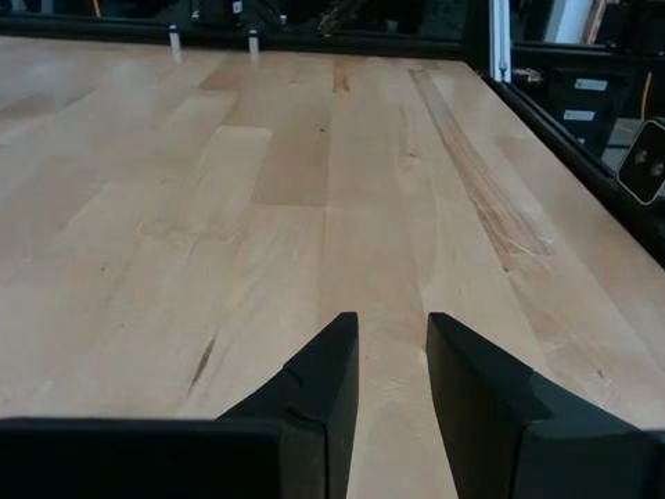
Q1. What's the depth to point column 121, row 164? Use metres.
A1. It's about 0.323 m away.

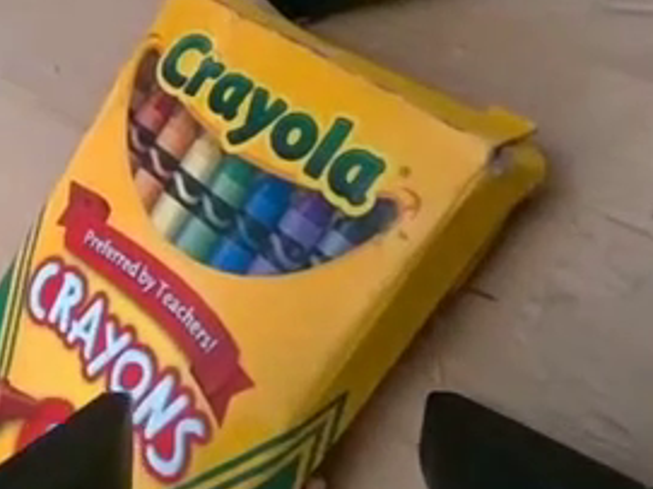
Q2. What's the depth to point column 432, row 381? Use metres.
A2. It's about 0.116 m away.

